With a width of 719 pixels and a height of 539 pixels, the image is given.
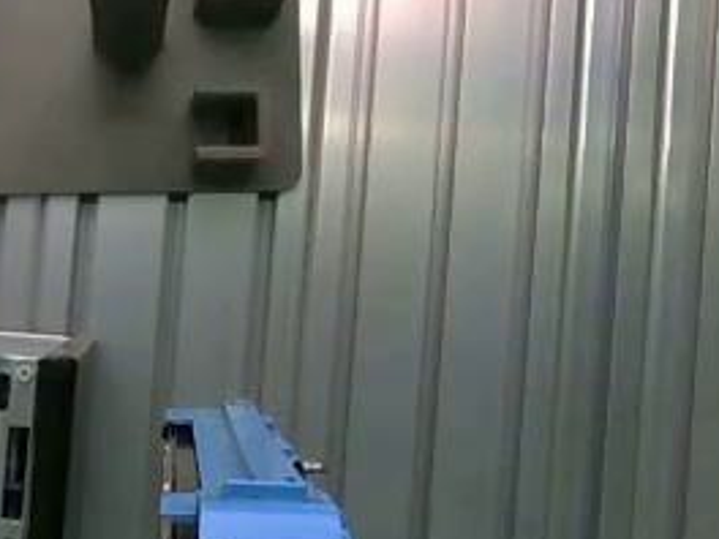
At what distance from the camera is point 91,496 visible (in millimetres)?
463

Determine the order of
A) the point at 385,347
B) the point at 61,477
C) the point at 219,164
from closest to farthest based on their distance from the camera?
the point at 61,477 → the point at 219,164 → the point at 385,347

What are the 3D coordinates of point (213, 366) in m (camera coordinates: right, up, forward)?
(-0.065, -0.043, 0.476)

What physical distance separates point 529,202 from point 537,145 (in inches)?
1.04

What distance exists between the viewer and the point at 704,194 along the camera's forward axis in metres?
0.53

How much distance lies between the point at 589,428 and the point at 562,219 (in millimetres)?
96

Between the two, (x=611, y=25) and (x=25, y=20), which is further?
(x=611, y=25)

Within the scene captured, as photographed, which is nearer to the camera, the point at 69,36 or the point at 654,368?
the point at 69,36

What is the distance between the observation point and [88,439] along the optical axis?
46.3 centimetres

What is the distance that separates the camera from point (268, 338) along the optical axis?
481 mm

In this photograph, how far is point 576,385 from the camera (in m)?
0.51

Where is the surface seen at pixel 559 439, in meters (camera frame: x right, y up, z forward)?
(0.089, -0.077, 0.508)

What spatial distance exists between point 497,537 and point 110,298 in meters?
0.20

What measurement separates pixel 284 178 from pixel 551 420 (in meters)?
0.16

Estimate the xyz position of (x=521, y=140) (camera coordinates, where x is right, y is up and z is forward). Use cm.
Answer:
(7.2, 5.9, 50.8)

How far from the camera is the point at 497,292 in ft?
1.65

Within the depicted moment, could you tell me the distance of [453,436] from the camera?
1.633 ft

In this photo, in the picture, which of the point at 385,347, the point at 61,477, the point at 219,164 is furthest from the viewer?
the point at 385,347

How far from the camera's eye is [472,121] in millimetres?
504

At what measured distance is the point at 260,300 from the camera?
0.48 metres

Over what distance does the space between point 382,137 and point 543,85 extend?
3.11 inches

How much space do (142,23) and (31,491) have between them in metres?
0.19

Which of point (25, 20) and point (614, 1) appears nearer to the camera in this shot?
point (25, 20)
